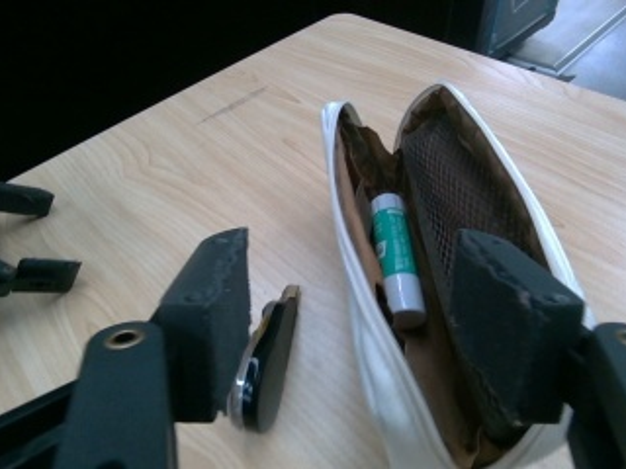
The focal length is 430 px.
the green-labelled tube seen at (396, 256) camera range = 26.0 centimeters
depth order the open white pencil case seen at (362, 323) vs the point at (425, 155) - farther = the point at (425, 155)
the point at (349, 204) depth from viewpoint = 20.3 centimeters
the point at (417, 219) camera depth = 26.4 centimeters
